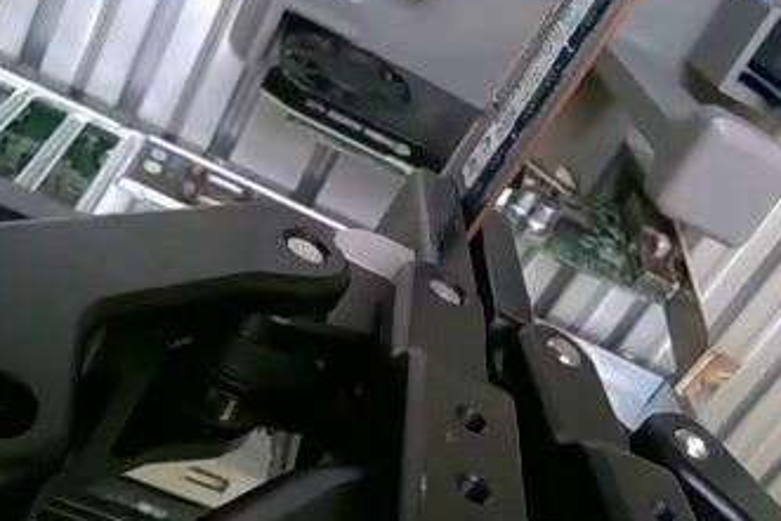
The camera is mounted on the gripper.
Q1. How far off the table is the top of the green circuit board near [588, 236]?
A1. 7.7cm

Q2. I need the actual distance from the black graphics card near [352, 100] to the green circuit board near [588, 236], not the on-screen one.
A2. 9.9cm

